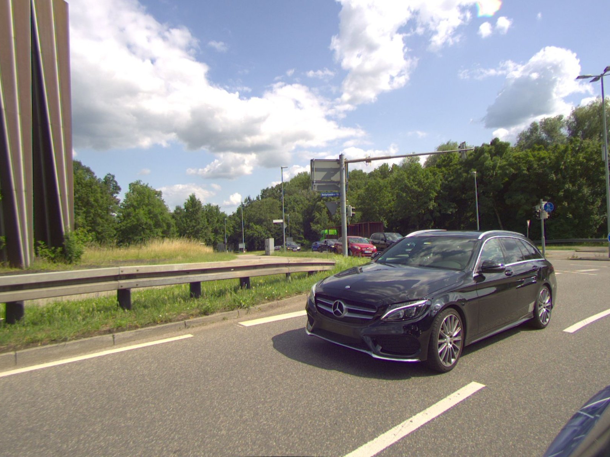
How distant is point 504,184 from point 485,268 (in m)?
45.8

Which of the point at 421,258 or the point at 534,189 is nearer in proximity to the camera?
the point at 421,258

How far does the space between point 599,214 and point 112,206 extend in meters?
63.9

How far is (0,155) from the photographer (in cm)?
1388

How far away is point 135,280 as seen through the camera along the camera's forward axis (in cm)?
539

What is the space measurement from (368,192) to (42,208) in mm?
51164

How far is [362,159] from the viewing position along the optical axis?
67.5 feet

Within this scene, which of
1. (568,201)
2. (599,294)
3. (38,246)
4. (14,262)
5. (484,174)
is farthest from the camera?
(484,174)

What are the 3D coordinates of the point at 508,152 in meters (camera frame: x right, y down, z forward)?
(25.82, -9.34, 49.53)

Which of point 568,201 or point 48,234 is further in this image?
point 568,201

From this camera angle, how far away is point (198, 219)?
78442 mm

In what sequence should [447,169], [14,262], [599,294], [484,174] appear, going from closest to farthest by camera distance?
[599,294] < [14,262] < [484,174] < [447,169]

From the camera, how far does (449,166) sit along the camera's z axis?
60.6m

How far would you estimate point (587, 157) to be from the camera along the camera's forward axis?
4170 cm

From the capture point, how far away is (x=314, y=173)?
67.6 ft

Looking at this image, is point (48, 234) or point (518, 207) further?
point (518, 207)

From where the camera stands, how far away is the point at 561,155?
1682 inches

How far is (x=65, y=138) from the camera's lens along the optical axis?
1645 centimetres

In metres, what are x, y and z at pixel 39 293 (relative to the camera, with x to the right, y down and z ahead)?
(-3.28, 0.77, 4.52)

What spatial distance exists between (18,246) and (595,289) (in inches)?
743

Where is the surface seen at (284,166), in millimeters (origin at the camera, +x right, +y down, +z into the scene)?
(-2028, -5780, 36657)

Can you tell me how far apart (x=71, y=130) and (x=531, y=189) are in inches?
1863

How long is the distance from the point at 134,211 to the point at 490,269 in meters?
70.0
